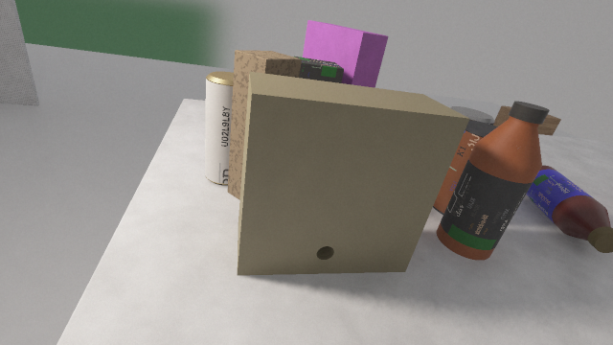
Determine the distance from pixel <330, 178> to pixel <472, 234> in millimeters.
196 millimetres
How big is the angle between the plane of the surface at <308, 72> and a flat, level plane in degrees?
90 degrees
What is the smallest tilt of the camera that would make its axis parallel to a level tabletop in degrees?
27 degrees
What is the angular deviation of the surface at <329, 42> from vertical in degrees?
0 degrees
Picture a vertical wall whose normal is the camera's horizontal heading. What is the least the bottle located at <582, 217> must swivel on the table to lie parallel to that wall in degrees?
81 degrees
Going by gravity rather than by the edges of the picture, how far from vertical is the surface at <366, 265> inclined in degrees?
0 degrees
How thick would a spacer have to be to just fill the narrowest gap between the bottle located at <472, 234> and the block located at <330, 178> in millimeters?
70 millimetres
